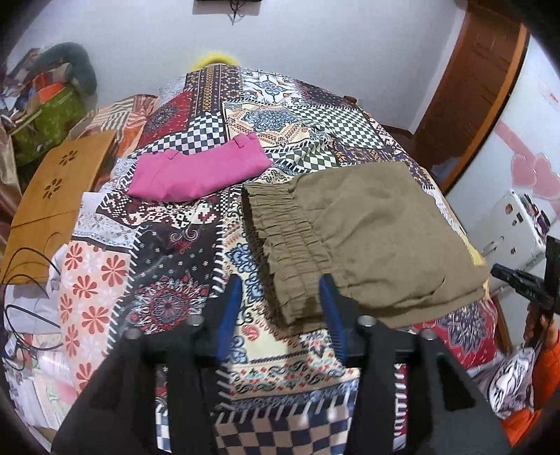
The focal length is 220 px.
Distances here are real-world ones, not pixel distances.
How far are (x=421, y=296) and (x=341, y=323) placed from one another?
0.433 feet

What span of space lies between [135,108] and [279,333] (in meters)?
0.948

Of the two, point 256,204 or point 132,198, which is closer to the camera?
point 256,204

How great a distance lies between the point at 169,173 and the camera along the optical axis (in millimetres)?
330

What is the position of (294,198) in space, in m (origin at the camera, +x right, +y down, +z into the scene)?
(0.017, -0.033, 0.259)

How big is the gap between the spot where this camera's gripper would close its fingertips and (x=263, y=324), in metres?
0.076

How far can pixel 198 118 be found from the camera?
1.479 feet

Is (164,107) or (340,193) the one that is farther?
(164,107)

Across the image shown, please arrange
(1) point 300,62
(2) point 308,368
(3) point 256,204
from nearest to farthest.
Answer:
(2) point 308,368 → (3) point 256,204 → (1) point 300,62

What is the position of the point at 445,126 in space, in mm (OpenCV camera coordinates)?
(1662, -1000, 1518)

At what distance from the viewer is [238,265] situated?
0.730ft

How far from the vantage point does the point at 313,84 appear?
140.7 centimetres

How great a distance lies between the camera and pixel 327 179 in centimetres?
30.9

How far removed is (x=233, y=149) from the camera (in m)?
0.402

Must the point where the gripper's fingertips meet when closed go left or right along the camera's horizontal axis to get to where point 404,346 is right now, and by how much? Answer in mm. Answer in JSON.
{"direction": "right", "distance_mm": 46}

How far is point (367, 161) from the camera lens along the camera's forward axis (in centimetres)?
43.2

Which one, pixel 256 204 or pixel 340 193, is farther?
pixel 340 193

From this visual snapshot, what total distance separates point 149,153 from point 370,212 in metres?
0.461

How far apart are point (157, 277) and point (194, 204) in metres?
0.138

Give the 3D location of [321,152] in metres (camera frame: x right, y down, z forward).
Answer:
(0.081, -0.148, 0.410)

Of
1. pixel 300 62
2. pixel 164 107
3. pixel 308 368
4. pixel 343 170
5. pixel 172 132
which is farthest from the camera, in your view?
pixel 300 62

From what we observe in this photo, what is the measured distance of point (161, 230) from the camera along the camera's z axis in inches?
10.11

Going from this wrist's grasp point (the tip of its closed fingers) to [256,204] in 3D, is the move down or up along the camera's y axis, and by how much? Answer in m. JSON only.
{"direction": "up", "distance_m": 0.057}

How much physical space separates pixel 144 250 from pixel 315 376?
24.3 cm

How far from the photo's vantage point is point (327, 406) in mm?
116

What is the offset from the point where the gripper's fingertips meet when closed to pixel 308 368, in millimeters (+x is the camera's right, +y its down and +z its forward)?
(22, 81, 16)

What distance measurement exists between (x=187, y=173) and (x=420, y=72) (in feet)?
7.762
